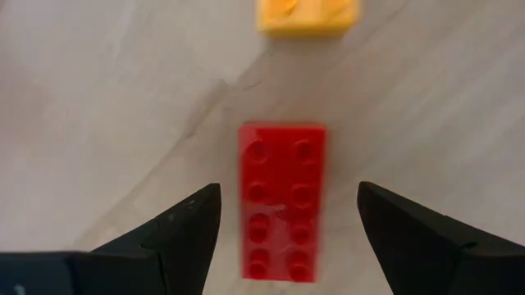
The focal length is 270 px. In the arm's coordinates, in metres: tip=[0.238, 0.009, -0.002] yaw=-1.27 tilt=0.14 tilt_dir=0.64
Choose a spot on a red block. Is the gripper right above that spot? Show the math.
Red block: at (281, 201)
Going straight down, the gripper lands at: (289, 196)
Error right in the picture ≈ -0.003 m
Error up in the picture ≈ 0.003 m
Picture right, in the arm's axes = (cos(yaw), sin(yaw)) = (cos(-1.27), sin(-1.27)) = (0.296, -0.955)
Picture up, in the arm's axes = (-sin(yaw), cos(yaw)) = (0.955, 0.296)
Move = error right × picture right + error up × picture up = -0.003 × (0.296, -0.955) + 0.003 × (0.955, 0.296) = (0.002, 0.004) m
Target = tip + move = (0.238, 0.009) + (0.002, 0.004) = (0.240, 0.013) m
Distance to move = √(0.002² + 0.004²) = 0.004 m
Lined up (within 0.02 m)? 0.004 < 0.02, so yes
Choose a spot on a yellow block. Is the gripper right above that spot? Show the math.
Yellow block: at (308, 16)
Going straight down, the gripper lands at: (289, 196)
Error right in the picture ≈ 0.005 m
Error up in the picture ≈ 0.066 m
Picture right, in the arm's axes = (cos(yaw), sin(yaw)) = (cos(-1.27), sin(-1.27)) = (0.296, -0.955)
Picture up, in the arm's axes = (-sin(yaw), cos(yaw)) = (0.955, 0.296)
Move = error right × picture right + error up × picture up = 0.005 × (0.296, -0.955) + 0.066 × (0.955, 0.296) = (0.065, 0.015) m
Target = tip + move = (0.238, 0.009) + (0.065, 0.015) = (0.303, 0.024) m
Distance to move = √(0.065² + 0.015²) = 0.067 m
Lined up (within 0.02 m)? 0.067 ≥ 0.02, so no
